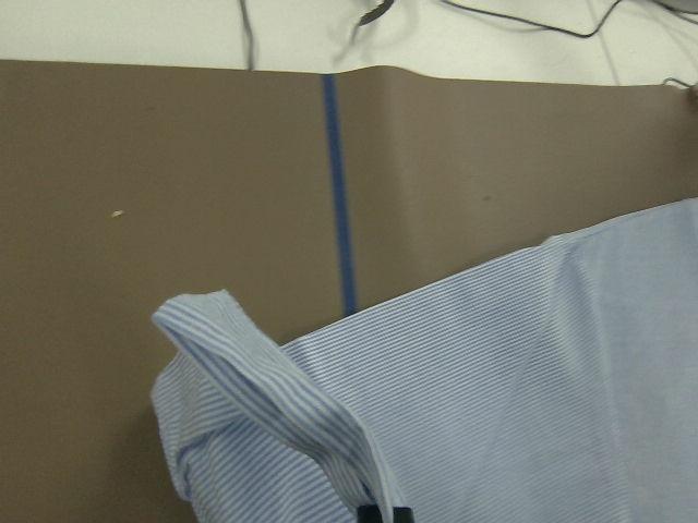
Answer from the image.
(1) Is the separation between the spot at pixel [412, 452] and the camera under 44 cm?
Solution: yep
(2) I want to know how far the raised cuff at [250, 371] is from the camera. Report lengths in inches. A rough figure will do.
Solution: about 6 in
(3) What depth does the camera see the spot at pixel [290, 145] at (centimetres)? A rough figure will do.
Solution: about 36 cm
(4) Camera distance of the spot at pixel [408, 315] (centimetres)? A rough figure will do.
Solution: about 33 cm
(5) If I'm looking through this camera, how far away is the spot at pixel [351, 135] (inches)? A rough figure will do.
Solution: about 15 in
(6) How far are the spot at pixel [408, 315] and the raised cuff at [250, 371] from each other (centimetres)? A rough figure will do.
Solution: about 18 cm
